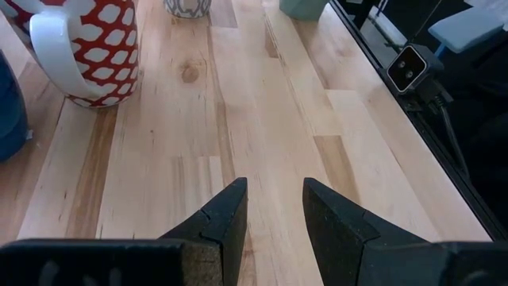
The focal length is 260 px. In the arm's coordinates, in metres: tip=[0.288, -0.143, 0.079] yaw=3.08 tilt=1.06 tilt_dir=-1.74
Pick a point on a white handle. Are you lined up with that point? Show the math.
White handle: at (48, 22)
Going straight down, the gripper lands at: (247, 254)
Offset right in the image ≈ -0.129 m
Offset up in the image ≈ 0.088 m
Image right, in the arm's axes = (cos(yaw), sin(yaw)) = (cos(3.08), sin(3.08)) = (-0.998, 0.062)
Image up, in the arm's axes = (-sin(yaw), cos(yaw)) = (-0.062, -0.998)
Move = offset right · image right + offset up · image up = -0.129 · (-0.998, 0.062) + 0.088 · (-0.062, -0.998) = (0.123, -0.096) m
New position = tip + move = (0.288, -0.143) + (0.123, -0.096) = (0.411, -0.239) m
Length of the move = √(0.123² + (-0.096)²) = 0.156 m
Lined up (within 0.02 m)? 0.156 ≥ 0.02, so no
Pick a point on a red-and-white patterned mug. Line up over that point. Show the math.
Red-and-white patterned mug: at (78, 32)
Going straight down, the gripper lands at: (247, 254)
Offset right in the image ≈ -0.125 m
Offset up in the image ≈ 0.104 m
Image right, in the arm's axes = (cos(yaw), sin(yaw)) = (cos(3.08), sin(3.08)) = (-0.998, 0.062)
Image up, in the arm's axes = (-sin(yaw), cos(yaw)) = (-0.062, -0.998)
Move = offset right · image right + offset up · image up = -0.125 · (-0.998, 0.062) + 0.104 · (-0.062, -0.998) = (0.118, -0.112) m
New position = tip + move = (0.288, -0.143) + (0.118, -0.112) = (0.406, -0.255) m
Length of the move = √(0.118² + (-0.112)²) = 0.163 m
Lined up before the move (within 0.02 m)? 0.163 ≥ 0.02, so no
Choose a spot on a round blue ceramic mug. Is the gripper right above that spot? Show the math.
Round blue ceramic mug: at (13, 111)
Going straight down, the gripper lands at: (247, 254)
Offset right in the image ≈ -0.175 m
Offset up in the image ≈ 0.079 m
Image right, in the arm's axes = (cos(yaw), sin(yaw)) = (cos(3.08), sin(3.08)) = (-0.998, 0.062)
Image up, in the arm's axes = (-sin(yaw), cos(yaw)) = (-0.062, -0.998)
Move = offset right · image right + offset up · image up = -0.175 · (-0.998, 0.062) + 0.079 · (-0.062, -0.998) = (0.170, -0.090) m
New position = tip + move = (0.288, -0.143) + (0.170, -0.090) = (0.458, -0.233) m
Length of the move = √(0.170² + (-0.090)²) = 0.192 m
Lined up (within 0.02 m)? 0.192 ≥ 0.02, so no
